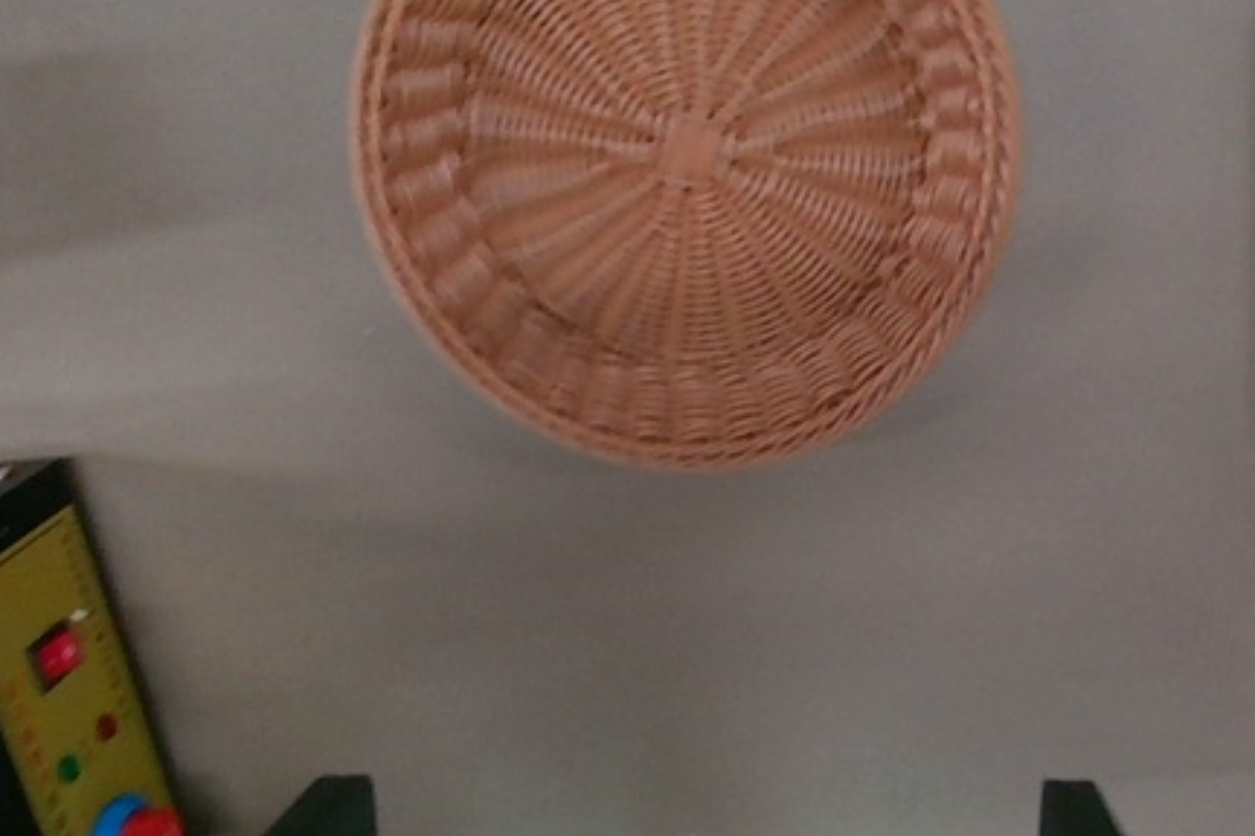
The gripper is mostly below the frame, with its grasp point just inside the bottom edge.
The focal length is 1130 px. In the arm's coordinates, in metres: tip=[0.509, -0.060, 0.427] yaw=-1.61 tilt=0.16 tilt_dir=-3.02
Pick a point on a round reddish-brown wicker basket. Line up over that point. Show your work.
Round reddish-brown wicker basket: at (687, 100)
Where the gripper would land: (749, 276)
Error right in the picture ≈ -0.027 m
Error up in the picture ≈ 0.084 m
Picture right, in the arm's axes = (cos(yaw), sin(yaw)) = (cos(-1.61), sin(-1.61)) = (-0.039, -0.999)
Picture up, in the arm's axes = (-sin(yaw), cos(yaw)) = (0.999, -0.039)
Move = error right × picture right + error up × picture up = -0.027 × (-0.039, -0.999) + 0.084 × (0.999, -0.039) = (0.085, 0.024) m
Target = tip + move = (0.509, -0.060) + (0.085, 0.024) = (0.594, -0.036) m
Distance to move = √(0.085² + 0.024²) = 0.088 m
Already lined up (within 0.02 m)? 0.088 ≥ 0.02, so no
